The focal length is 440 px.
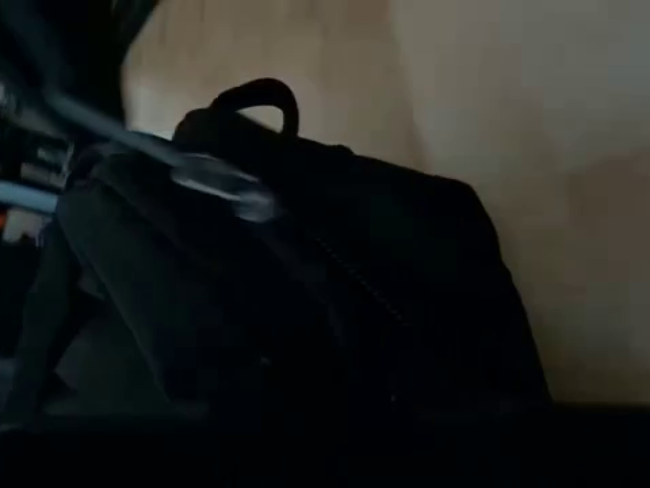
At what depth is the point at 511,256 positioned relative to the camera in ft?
0.49

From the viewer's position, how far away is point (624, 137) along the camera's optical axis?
13.5cm

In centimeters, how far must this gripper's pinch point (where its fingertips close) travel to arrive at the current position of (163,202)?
7.0

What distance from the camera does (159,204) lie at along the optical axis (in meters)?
0.14

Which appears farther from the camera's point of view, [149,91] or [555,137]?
[149,91]

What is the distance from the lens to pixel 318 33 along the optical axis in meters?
0.24

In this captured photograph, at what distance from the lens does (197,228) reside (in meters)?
0.14

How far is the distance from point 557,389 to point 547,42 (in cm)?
11.4

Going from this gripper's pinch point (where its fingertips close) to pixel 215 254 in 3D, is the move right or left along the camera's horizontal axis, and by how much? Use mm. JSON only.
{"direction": "left", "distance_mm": 34}

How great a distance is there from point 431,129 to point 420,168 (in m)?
0.02

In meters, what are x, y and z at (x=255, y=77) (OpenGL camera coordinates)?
(-0.046, 0.107, -0.279)

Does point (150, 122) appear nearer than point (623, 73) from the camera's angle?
No

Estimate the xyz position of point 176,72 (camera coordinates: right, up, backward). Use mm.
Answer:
(-128, 147, -366)

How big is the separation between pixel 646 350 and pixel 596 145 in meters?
0.06

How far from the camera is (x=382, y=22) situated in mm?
212

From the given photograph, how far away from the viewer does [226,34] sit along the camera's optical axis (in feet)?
1.04

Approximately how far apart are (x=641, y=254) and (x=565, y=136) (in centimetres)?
4.3

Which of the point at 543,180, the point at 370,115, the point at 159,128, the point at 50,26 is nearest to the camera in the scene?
the point at 50,26

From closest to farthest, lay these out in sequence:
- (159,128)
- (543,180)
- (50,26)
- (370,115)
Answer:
(50,26)
(543,180)
(370,115)
(159,128)

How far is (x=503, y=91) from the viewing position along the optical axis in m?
0.16

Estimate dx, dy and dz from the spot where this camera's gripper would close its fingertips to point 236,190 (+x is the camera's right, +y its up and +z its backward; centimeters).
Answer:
(-2.8, 3.7, -2.6)

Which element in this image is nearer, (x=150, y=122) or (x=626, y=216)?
(x=626, y=216)

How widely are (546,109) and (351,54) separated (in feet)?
0.35

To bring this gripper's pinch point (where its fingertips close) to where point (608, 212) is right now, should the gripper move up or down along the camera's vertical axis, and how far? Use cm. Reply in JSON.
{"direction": "up", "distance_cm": 2.9}

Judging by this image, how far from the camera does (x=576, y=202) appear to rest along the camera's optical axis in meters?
0.14

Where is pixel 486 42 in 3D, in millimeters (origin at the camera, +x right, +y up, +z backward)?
(61, 77, -172)
